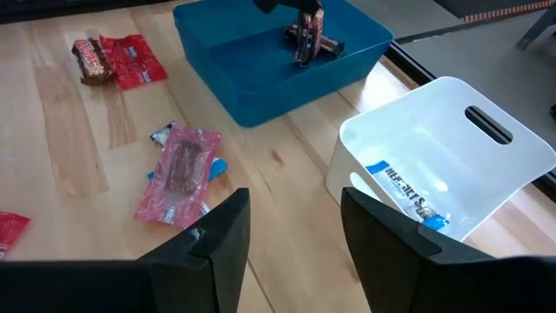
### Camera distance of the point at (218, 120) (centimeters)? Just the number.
34.8

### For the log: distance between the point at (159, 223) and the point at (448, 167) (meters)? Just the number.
0.336

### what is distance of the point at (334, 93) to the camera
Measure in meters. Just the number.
0.405

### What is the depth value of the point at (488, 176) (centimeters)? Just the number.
32.7

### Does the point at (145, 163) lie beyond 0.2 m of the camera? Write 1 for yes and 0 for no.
1

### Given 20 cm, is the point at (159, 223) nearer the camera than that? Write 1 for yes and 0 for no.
0

